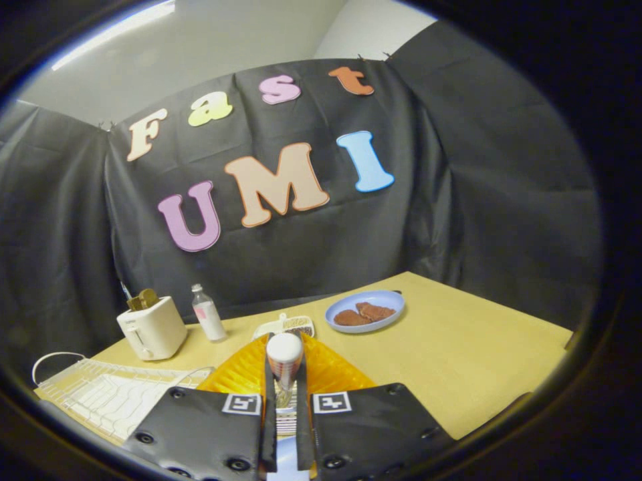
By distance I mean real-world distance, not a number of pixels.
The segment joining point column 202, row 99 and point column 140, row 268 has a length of 1.06 m.
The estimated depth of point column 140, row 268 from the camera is 0.77 m.
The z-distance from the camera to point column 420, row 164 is 0.80 m.
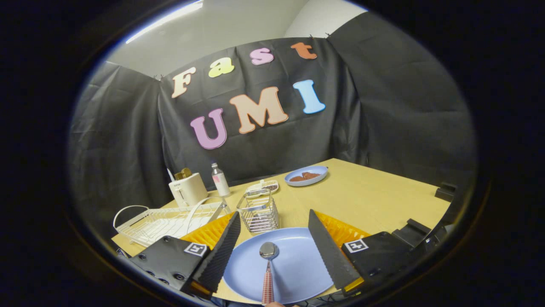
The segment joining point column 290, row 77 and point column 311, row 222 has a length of 1.08 m.
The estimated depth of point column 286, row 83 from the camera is 0.89 m.
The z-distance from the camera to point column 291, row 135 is 0.93 m.
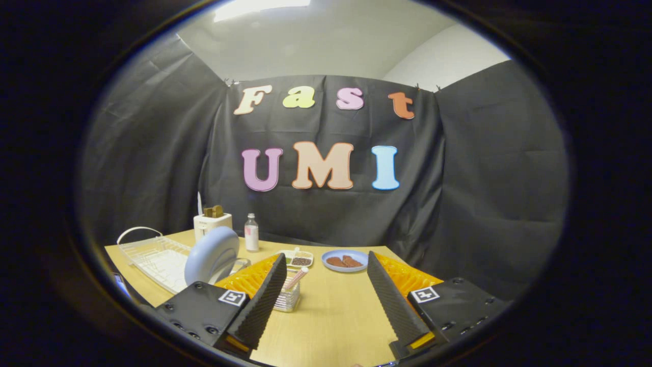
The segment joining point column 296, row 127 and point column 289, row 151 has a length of 0.20 m.
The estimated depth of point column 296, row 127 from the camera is 1.02 m.
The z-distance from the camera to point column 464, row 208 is 0.68 m.
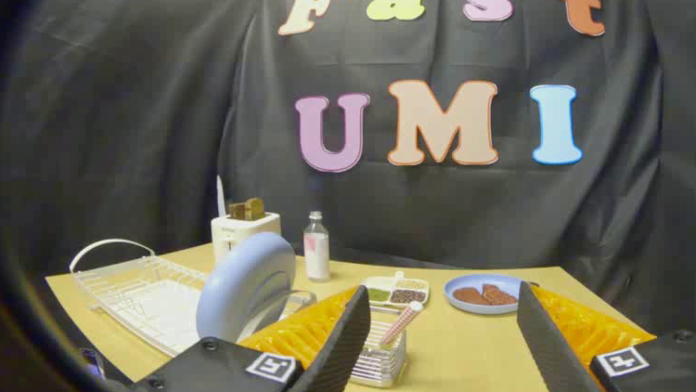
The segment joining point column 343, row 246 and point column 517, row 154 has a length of 0.72 m.
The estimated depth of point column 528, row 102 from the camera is 0.81 m.
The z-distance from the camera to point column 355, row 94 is 1.05 m.
